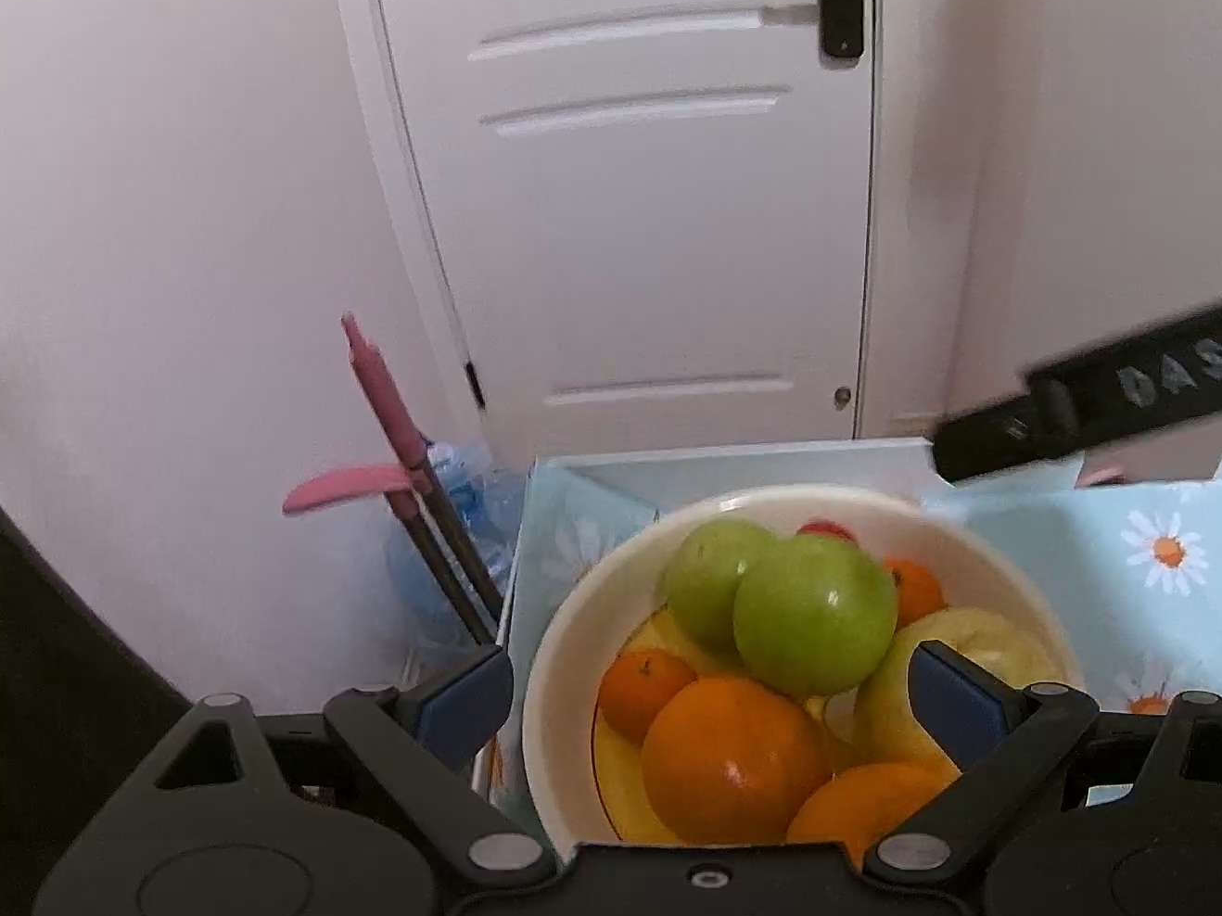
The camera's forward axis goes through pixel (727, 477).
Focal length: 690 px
Tell me the coordinates of the green apple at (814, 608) in the camera's frame of reference, where the axes are x right, y down, z forward, in mm.
(30, 33, 200)
